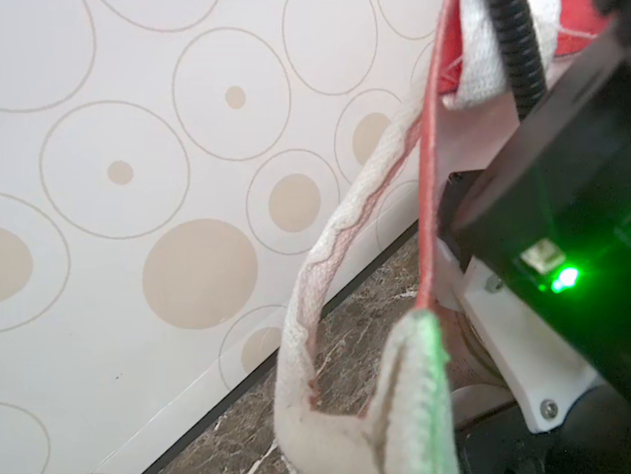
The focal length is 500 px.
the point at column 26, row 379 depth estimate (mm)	476
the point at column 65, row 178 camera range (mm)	449
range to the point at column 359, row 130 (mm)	560
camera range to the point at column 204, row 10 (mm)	459
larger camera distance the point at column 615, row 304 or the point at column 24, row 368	point at column 24, row 368
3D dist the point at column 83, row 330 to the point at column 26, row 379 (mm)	54
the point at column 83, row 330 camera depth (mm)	486
